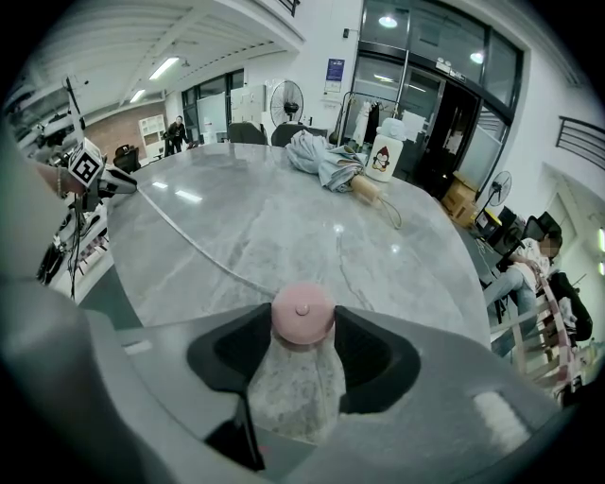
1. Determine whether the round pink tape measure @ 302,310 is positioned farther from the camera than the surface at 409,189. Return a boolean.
False
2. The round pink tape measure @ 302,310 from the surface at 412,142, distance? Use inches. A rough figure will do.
138
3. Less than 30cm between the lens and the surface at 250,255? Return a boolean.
True
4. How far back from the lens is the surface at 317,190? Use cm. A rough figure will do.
28
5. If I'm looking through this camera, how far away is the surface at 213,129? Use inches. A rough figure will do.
125
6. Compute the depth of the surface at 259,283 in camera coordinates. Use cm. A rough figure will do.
13
